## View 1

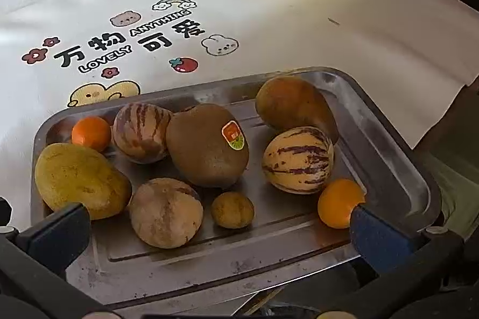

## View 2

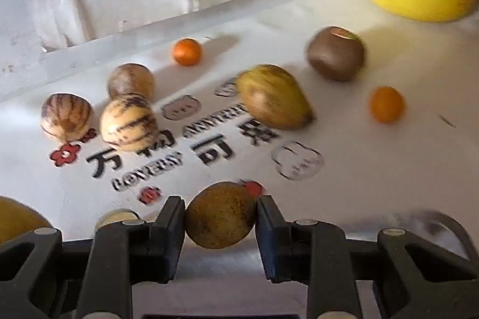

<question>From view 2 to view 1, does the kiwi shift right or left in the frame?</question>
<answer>left</answer>
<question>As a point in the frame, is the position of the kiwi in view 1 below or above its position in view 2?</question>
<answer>below</answer>
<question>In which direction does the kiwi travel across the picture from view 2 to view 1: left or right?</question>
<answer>left</answer>
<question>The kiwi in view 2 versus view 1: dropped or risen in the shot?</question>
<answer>risen</answer>
